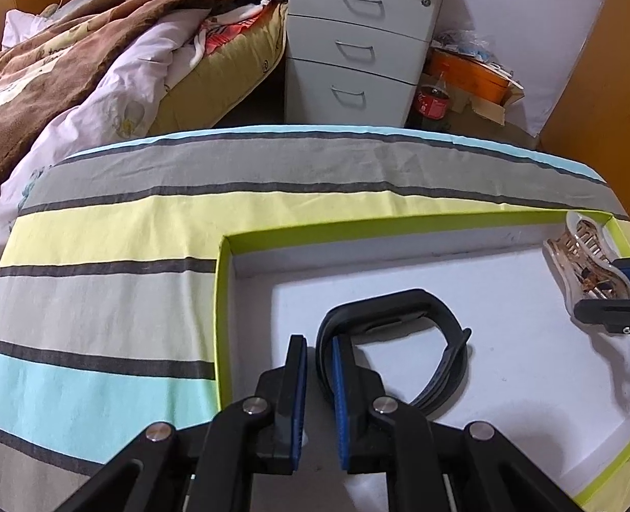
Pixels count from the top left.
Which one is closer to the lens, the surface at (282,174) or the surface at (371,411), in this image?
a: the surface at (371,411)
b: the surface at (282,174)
a
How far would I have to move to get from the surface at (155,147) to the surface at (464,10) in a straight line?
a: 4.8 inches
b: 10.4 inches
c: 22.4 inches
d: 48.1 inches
d
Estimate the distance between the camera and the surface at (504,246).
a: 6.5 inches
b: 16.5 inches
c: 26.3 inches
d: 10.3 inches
a
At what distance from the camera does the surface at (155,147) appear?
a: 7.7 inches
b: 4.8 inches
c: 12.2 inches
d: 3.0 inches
a
